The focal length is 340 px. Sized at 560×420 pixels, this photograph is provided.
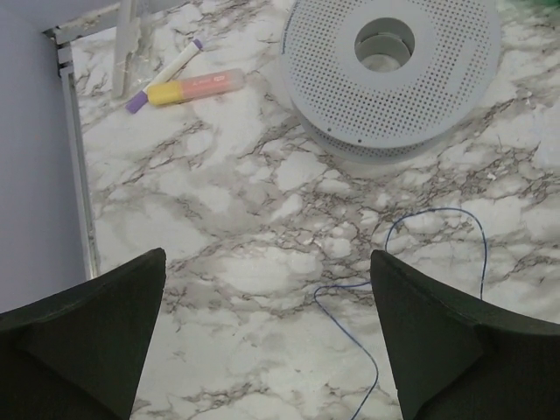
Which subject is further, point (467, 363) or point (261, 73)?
point (261, 73)

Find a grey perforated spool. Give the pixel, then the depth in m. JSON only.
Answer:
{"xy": [389, 74], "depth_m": 0.315}

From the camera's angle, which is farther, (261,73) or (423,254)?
(261,73)

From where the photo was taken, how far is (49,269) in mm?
412

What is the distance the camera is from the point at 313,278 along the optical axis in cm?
37.4

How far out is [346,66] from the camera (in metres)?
0.322

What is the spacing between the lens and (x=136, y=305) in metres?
0.117

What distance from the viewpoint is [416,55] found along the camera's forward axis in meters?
0.312

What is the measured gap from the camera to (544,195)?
1.121 feet

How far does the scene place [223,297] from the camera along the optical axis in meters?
0.389

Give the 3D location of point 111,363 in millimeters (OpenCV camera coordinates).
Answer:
(-51, 44, 101)

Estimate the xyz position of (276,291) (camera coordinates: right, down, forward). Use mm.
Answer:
(-7, 86, 379)

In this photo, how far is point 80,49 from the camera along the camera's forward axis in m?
0.457

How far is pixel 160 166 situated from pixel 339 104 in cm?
23.0

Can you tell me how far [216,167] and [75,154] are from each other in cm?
20.7

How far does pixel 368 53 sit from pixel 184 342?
0.377 metres

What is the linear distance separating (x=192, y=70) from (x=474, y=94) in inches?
12.46

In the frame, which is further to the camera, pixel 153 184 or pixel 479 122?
pixel 153 184
